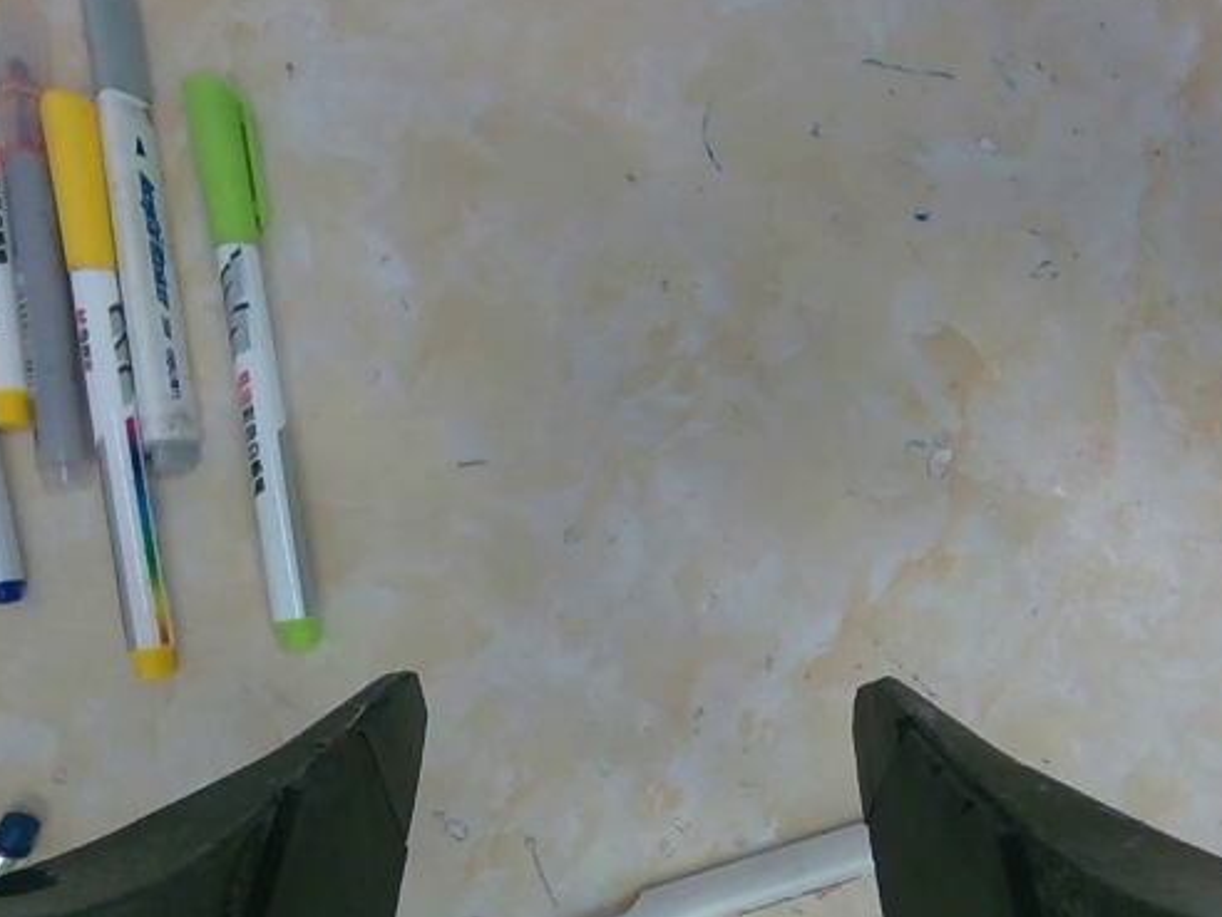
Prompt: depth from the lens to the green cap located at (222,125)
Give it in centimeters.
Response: 23.4 cm

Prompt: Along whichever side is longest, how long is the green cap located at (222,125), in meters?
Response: 0.041 m

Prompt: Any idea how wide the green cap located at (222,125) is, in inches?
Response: 0.6 in

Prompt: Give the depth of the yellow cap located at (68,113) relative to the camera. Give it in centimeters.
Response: 22.9 cm

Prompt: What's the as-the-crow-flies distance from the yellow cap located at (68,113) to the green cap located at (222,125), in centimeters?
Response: 3.5 cm

